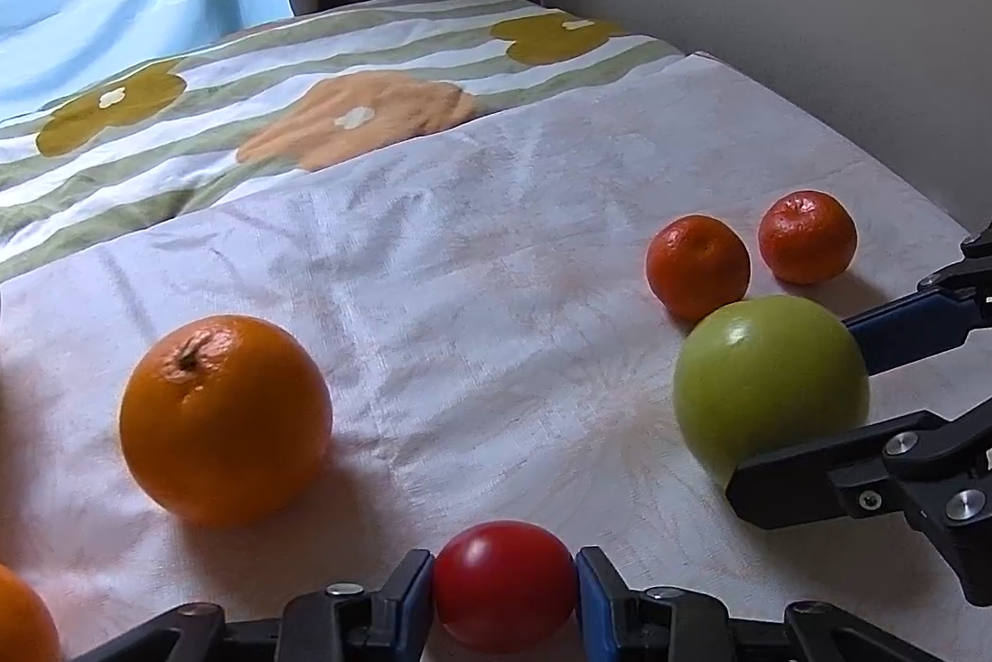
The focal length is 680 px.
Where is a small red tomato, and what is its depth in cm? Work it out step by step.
Position in the image: (502, 578)
Edges: (494, 522), (515, 650)
Size in the image = √((515 − 494)² + (650 − 522)²) = 130 px
Actual size ≈ 2.8 cm
Depth = focal length × actual size / size in the image = 680 × 2.8 / 130 = 14.6 cm
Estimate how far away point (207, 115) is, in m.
0.791
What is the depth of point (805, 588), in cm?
16.2
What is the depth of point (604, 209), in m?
0.276
